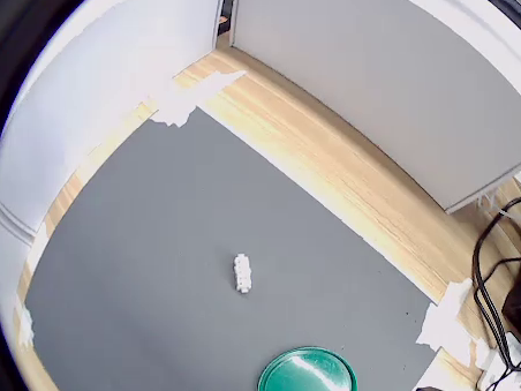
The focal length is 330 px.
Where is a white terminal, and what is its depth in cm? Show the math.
Pixel: (243, 273)
Edges: (242, 254), (242, 293)
Size in the image = 293 - 254 = 39 px
True size ≈ 3.2 cm
Distance = focal length × true size / size in the image = 330 × 3.2 / 39 = 27.1 cm
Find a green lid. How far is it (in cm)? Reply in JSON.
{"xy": [307, 389], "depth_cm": 24.8}
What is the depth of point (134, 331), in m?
0.231
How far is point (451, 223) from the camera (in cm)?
33.5
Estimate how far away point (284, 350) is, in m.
0.259
